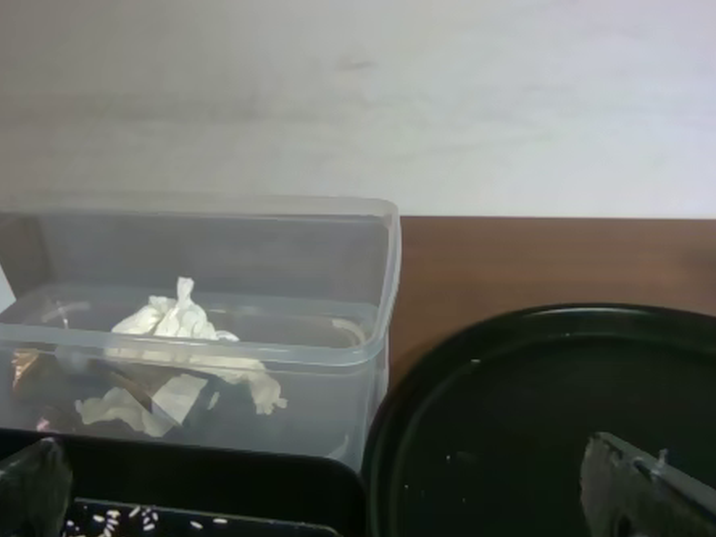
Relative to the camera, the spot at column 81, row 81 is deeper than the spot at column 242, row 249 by 0.151 metres.
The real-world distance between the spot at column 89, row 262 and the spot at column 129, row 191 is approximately 0.218 metres.
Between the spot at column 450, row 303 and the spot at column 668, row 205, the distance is 0.327 metres.
